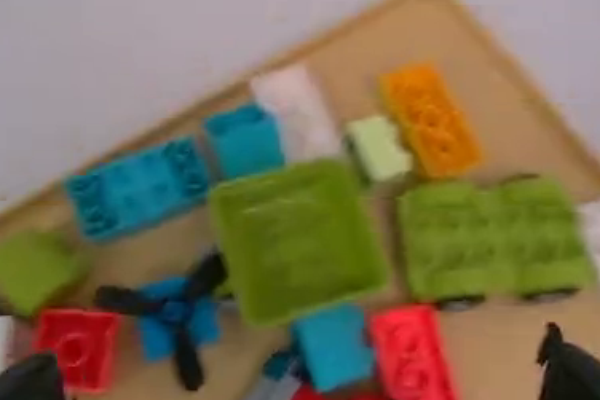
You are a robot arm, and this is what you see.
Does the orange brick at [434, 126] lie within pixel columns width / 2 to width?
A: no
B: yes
B

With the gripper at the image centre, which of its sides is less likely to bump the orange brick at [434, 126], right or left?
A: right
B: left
B

